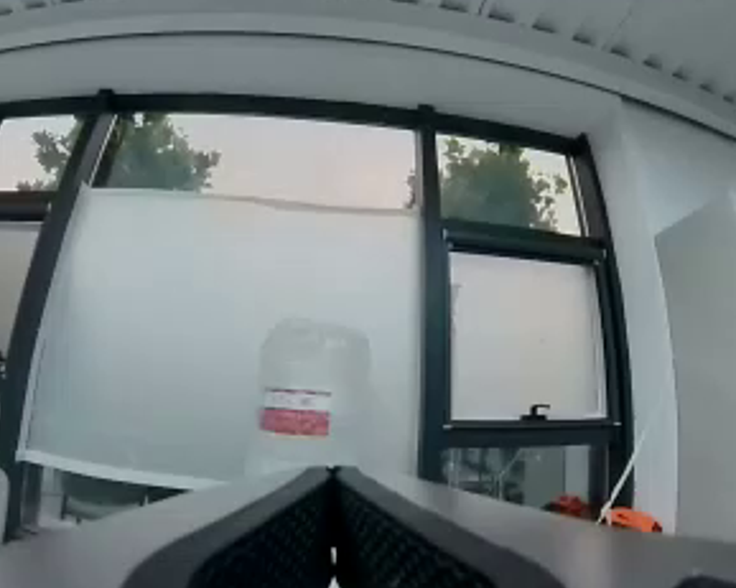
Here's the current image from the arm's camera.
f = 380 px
- How far does the camera sit from the spot at pixel (648, 372)?
(1) 0.74 m (2) 1.46 m (3) 1.04 m
- (2) 1.46 m
- Hey, which is nearer the camera, the spot at pixel (75, 451) or the spot at pixel (564, 250)?
(1) the spot at pixel (75, 451) (2) the spot at pixel (564, 250)
- (1) the spot at pixel (75, 451)
- From the camera, how far is the spot at pixel (131, 431)?
(1) 1.31 m (2) 0.14 m (3) 0.30 m (4) 0.63 m
- (1) 1.31 m
